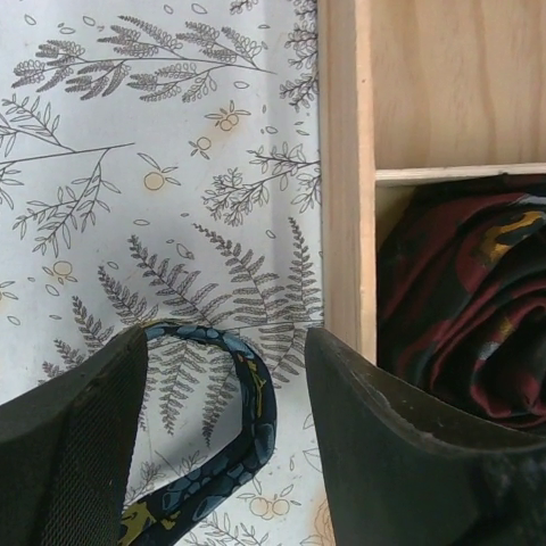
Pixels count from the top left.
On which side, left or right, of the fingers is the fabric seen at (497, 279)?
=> right
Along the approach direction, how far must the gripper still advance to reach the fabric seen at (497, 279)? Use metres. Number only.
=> 0.022
